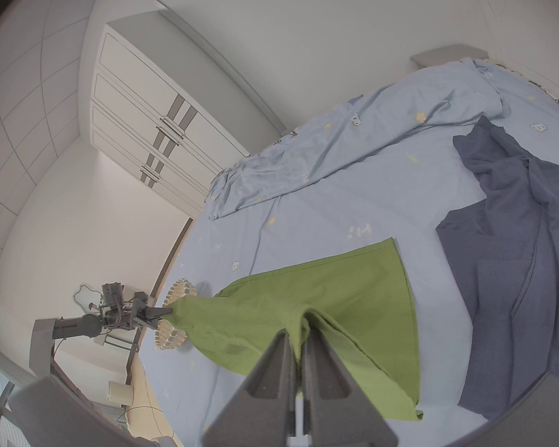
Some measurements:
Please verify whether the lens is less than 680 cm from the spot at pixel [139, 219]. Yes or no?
yes
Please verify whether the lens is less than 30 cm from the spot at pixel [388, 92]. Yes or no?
no
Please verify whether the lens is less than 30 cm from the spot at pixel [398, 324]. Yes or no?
yes
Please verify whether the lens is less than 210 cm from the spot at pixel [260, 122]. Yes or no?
yes
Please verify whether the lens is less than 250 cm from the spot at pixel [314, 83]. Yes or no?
yes
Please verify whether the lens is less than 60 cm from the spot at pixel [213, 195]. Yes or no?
no
